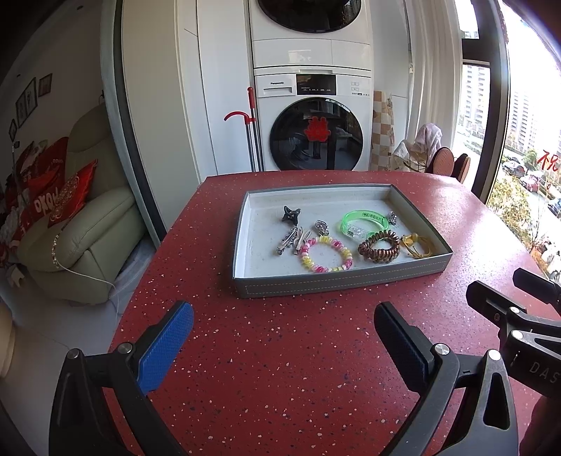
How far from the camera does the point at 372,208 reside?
15.01 inches

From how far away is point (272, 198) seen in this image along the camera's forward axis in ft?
1.303

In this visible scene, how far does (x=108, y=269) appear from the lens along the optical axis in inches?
28.88

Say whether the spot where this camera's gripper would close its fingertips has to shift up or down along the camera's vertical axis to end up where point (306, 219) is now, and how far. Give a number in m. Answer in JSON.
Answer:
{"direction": "up", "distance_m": 0.070}

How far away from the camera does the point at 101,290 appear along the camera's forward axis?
2.274 feet

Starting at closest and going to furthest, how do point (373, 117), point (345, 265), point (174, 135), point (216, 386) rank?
point (216, 386) → point (345, 265) → point (174, 135) → point (373, 117)

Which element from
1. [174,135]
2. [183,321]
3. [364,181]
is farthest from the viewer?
[174,135]

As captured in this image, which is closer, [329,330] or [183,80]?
[329,330]

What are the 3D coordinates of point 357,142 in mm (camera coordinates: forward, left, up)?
(1032, -403, 525)

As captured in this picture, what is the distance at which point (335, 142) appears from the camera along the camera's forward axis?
1032mm

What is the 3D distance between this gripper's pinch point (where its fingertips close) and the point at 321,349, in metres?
0.105

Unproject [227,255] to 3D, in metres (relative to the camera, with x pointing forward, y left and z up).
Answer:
(0.314, 0.082, -0.024)

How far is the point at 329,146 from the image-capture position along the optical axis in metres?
1.047

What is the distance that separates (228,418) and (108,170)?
132.0cm

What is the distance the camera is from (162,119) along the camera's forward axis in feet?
2.189

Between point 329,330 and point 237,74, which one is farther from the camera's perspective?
point 237,74

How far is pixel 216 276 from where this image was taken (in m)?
0.282

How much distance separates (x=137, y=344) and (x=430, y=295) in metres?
0.297

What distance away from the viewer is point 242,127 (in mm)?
1001

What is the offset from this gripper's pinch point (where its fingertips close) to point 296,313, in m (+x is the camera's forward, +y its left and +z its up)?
(0.100, -0.015, -0.047)

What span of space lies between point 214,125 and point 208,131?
4.6 cm

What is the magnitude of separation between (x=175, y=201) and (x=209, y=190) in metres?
0.530

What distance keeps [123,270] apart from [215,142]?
2.919 ft

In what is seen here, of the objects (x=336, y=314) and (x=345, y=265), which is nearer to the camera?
(x=336, y=314)

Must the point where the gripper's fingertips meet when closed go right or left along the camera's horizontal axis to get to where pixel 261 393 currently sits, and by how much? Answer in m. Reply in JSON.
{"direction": "left", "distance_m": 0.020}

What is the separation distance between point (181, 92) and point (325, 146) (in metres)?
0.752

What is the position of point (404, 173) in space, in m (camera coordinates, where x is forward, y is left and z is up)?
(0.523, -0.343, 0.189)
